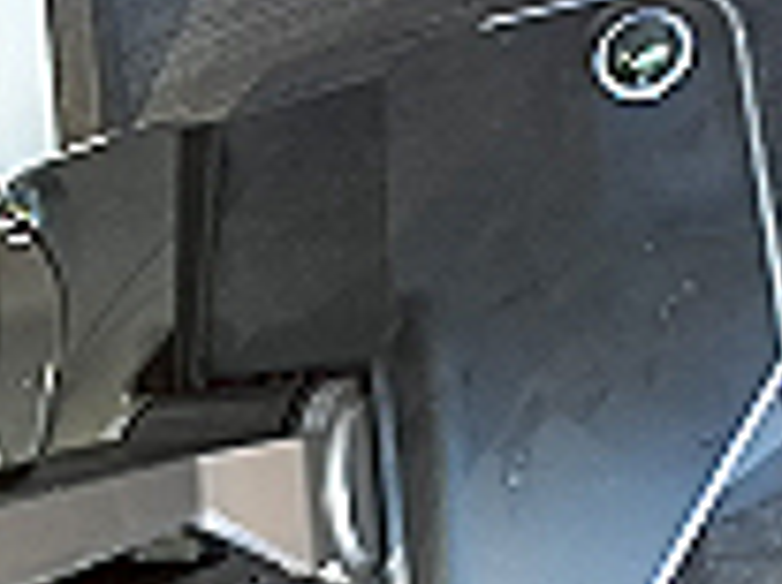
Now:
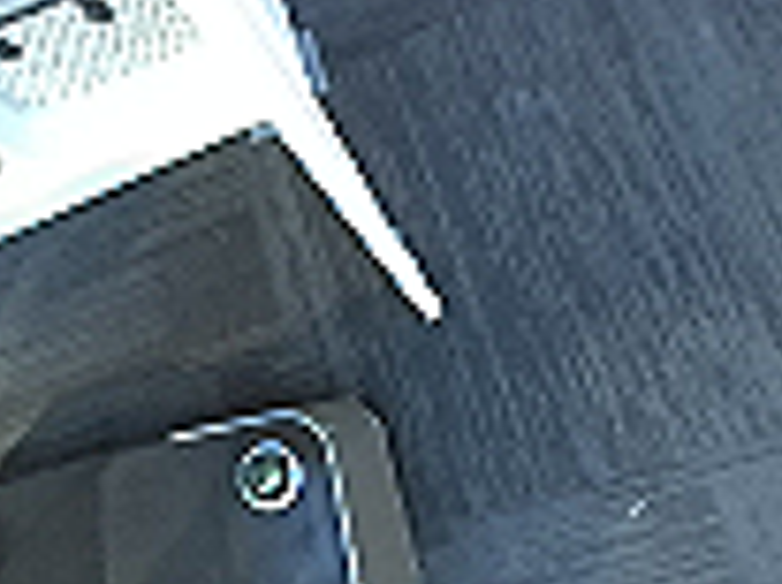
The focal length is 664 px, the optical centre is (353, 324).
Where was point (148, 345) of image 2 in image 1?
[383, 5]
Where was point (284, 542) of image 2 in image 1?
[656, 138]
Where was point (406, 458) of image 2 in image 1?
hidden
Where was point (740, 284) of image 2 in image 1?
out of view
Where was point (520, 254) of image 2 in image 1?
out of view
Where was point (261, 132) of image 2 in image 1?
out of view
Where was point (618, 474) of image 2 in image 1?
out of view
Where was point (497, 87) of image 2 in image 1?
out of view
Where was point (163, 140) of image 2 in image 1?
out of view
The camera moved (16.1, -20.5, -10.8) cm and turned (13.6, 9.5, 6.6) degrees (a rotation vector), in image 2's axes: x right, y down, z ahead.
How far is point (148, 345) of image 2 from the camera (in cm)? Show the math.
Match in image 1: (383, 5)
Lens distortion: small
Corrected for the turn = (383, 5) rotated by (-13.6, -9.5, -6.6) degrees = (248, 185)
Parallax in y = 185 − 345 = -160 px
Pixels from centre = 185 − 324 = -139 px
Depth = (focal length × move down − pixels from centre × move ahead) / parallax = (664 × (-20.5) − (-139) × (-10.8)) / (-160) = (-13612 − 1501.2) / (-160) = -15113.2 / (-160) = 94.5 cm
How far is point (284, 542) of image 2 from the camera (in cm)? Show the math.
Match in image 1: (656, 138)
Lens distortion: small
Corrected for the turn = (656, 138) rotated by (-13.6, -9.5, -6.6) degrees = (510, 282)
Parallax in y = 282 − 542 = -260 px
Pixels from centre = 282 − 324 = -42 px
Depth = (focal length × move down − pixels from centre × move ahead) / parallax = (664 × (-20.5) − (-42) × (-10.8)) / (-260) = (-13612 − 453.6) / (-260) = -14065.6 / (-260) = 54.1 cm
